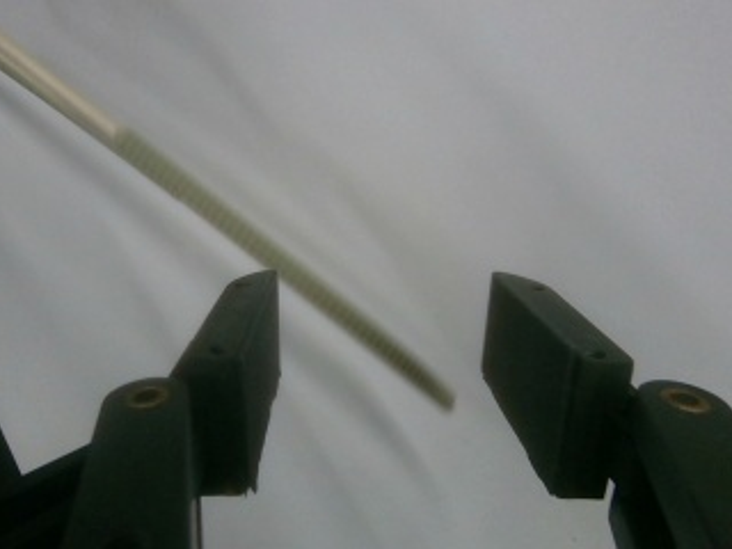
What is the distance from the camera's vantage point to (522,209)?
25.3 cm

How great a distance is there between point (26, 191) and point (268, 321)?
225mm

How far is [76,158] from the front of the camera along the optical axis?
0.821 ft

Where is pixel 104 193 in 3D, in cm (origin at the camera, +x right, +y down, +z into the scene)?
(-13.4, -4.1, 24.5)

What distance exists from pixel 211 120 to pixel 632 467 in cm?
24.9

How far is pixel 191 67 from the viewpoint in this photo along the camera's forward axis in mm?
269

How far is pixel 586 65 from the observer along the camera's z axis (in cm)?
27.9

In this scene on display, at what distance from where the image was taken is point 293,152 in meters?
0.257

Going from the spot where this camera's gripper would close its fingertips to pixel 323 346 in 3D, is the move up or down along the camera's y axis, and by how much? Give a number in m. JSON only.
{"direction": "down", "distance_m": 0.027}

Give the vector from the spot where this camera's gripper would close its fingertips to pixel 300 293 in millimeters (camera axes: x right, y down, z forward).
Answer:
(-34, 3, 123)

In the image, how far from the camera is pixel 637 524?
6.6cm

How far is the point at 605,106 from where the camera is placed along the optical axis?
0.894 feet

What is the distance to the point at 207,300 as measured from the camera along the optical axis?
233mm

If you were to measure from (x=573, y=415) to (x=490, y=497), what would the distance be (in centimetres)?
16.1

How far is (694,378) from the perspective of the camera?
9.19 inches

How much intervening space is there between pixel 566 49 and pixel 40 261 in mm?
300

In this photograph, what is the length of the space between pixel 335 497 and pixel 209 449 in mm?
157

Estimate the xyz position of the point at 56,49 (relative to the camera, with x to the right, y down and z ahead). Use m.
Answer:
(-0.175, -0.127, 0.269)

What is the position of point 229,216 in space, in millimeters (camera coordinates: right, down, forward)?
(-68, -29, 245)

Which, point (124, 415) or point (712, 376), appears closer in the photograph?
point (124, 415)

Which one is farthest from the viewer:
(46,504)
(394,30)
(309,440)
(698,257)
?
(394,30)

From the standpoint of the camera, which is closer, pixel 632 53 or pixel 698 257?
pixel 698 257

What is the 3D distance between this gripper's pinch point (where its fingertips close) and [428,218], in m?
0.144

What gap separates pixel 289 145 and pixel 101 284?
4.57 inches

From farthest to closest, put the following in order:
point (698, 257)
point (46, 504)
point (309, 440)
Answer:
1. point (698, 257)
2. point (309, 440)
3. point (46, 504)

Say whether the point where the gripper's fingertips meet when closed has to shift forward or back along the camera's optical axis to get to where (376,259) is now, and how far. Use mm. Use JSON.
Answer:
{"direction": "forward", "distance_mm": 130}

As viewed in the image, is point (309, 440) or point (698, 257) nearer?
point (309, 440)
